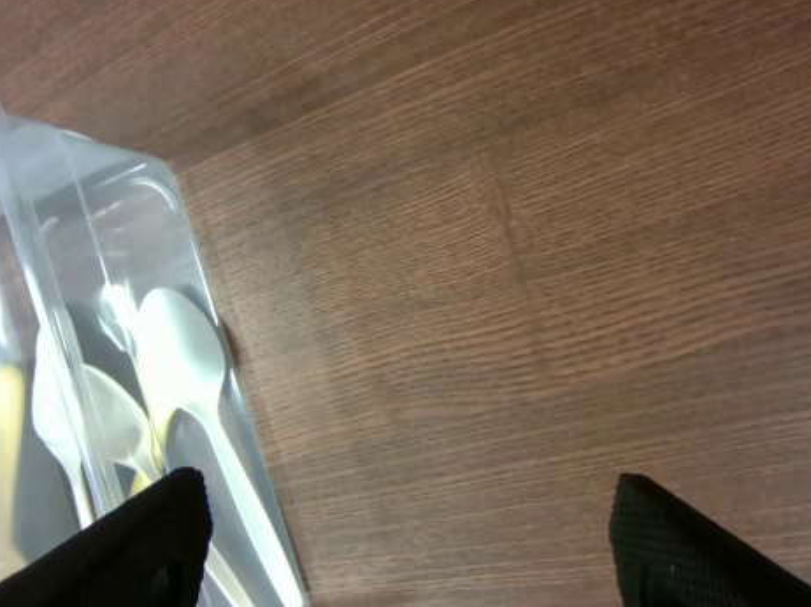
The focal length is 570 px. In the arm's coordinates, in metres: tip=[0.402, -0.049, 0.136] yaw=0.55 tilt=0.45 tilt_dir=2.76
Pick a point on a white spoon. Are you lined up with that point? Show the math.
White spoon: at (181, 364)
Where the gripper would land: (509, 350)
Error right in the picture ≈ -0.155 m
Error up in the picture ≈ -0.016 m
Picture right, in the arm's axes = (cos(yaw), sin(yaw)) = (cos(0.55), sin(0.55)) = (0.853, 0.523)
Picture up, in the arm's axes = (-sin(yaw), cos(yaw)) = (-0.523, 0.853)
Move = error right × picture right + error up × picture up = -0.155 × (0.853, 0.523) + (-0.016) × (-0.523, 0.853) = (-0.124, -0.095) m
Target = tip + move = (0.402, -0.049) + (-0.124, -0.095) = (0.278, -0.144) m
Length of the move = √((-0.124)² + (-0.095)²) = 0.156 m
Lined up (within 0.02 m)? 0.156 ≥ 0.02, so no
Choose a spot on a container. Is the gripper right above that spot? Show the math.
Container: at (21, 230)
Where the gripper would land: (509, 350)
Error right in the picture ≈ -0.167 m
Error up in the picture ≈ 0.046 m
Picture right, in the arm's axes = (cos(yaw), sin(yaw)) = (cos(0.55), sin(0.55)) = (0.853, 0.523)
Picture up, in the arm's axes = (-sin(yaw), cos(yaw)) = (-0.523, 0.853)
Move = error right × picture right + error up × picture up = -0.167 × (0.853, 0.523) + 0.046 × (-0.523, 0.853) = (-0.167, -0.048) m
Target = tip + move = (0.402, -0.049) + (-0.167, -0.048) = (0.235, -0.097) m
Length of the move = √((-0.167)² + (-0.048)²) = 0.174 m
Lined up (within 0.02 m)? 0.174 ≥ 0.02, so no
